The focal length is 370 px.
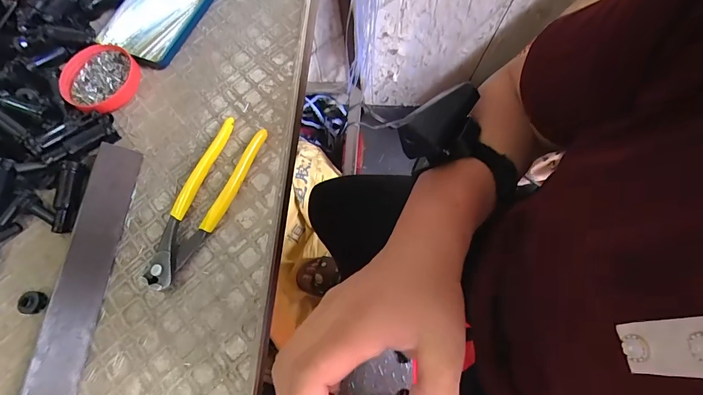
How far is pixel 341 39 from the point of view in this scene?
1.067 meters

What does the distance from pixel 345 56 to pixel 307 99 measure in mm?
209

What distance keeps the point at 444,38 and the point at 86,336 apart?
0.977 meters

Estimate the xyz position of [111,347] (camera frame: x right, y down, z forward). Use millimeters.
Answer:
(-198, 123, 307)

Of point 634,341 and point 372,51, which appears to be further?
point 372,51

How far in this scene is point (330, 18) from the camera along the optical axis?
1010 millimetres

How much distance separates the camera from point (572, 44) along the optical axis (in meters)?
0.270

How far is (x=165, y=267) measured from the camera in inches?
12.38

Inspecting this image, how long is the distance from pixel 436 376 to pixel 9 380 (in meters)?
0.352

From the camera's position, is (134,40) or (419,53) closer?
(134,40)

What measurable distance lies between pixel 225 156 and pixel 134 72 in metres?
0.153

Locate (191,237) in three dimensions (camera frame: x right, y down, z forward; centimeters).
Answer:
(-14.3, 3.6, 33.4)

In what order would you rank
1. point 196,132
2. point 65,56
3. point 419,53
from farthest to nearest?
point 419,53 → point 65,56 → point 196,132

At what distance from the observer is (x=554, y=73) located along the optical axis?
28.1 cm

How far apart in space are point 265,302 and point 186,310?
6.7cm

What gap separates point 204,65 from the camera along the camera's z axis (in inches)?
16.17

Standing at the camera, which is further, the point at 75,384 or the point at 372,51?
the point at 372,51

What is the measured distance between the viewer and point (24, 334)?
321mm

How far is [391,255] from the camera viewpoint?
0.233m

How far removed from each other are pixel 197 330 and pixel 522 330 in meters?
0.257

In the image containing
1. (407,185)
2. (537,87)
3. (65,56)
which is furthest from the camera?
(407,185)

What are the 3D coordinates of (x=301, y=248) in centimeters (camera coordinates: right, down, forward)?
(-13.8, 14.0, 103.3)

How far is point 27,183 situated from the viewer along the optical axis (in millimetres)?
367
